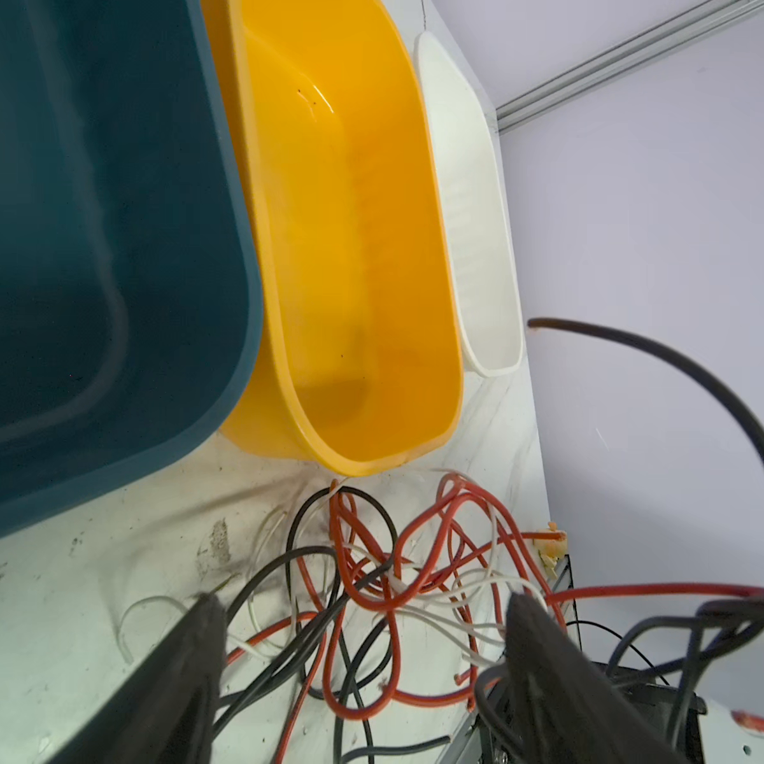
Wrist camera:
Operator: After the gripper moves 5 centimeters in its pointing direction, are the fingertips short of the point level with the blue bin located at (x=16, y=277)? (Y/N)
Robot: Y
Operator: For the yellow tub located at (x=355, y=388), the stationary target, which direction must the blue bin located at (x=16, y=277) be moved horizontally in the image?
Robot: right
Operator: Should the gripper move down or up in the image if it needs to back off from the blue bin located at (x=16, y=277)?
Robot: down
